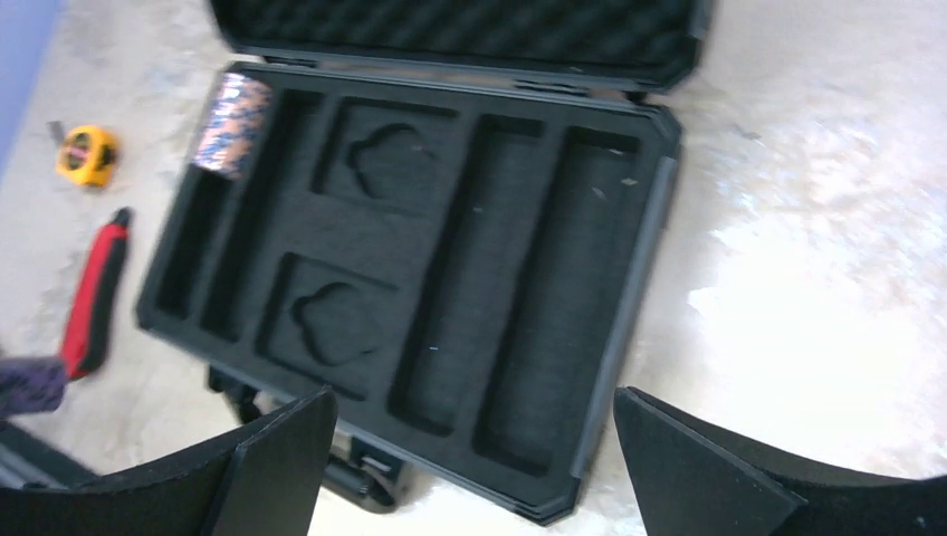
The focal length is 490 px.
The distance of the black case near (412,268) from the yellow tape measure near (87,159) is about 40.6 cm.
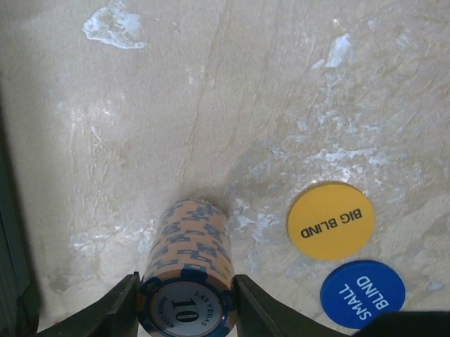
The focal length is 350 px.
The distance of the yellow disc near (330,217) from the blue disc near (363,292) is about 5.5 cm.
